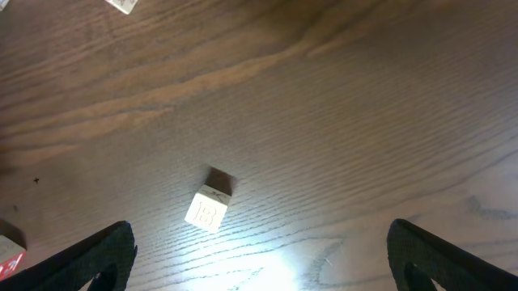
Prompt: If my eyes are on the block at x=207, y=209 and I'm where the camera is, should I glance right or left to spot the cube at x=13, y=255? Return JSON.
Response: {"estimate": "left"}

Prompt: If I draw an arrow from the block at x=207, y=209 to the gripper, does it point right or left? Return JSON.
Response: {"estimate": "right"}

